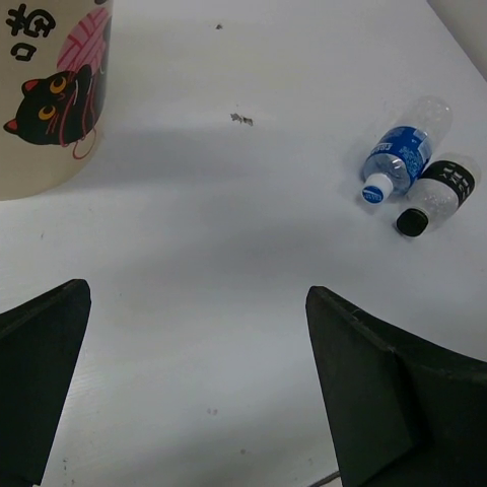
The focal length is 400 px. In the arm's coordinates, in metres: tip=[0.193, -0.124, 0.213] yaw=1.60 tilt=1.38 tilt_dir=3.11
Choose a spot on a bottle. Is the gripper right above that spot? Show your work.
Bottle: at (402, 152)
Going straight down, the gripper lands at: (124, 379)
Gap right in the picture ≈ 0.282 m
Gap up in the picture ≈ 0.262 m
Picture right, in the arm's axes = (cos(yaw), sin(yaw)) = (cos(1.60), sin(1.60)) = (-0.029, 1.000)
Picture up, in the arm's axes = (-sin(yaw), cos(yaw)) = (-1.000, -0.029)
Move = gap right × picture right + gap up × picture up = 0.282 × (-0.029, 1.000) + 0.262 × (-1.000, -0.029) = (-0.270, 0.274) m
New position = tip + move = (0.193, -0.124) + (-0.270, 0.274) = (-0.077, 0.150) m
Length of the move = √((-0.270)² + 0.274²) = 0.385 m
Lined up (within 0.02 m)? 0.385 ≥ 0.02, so no
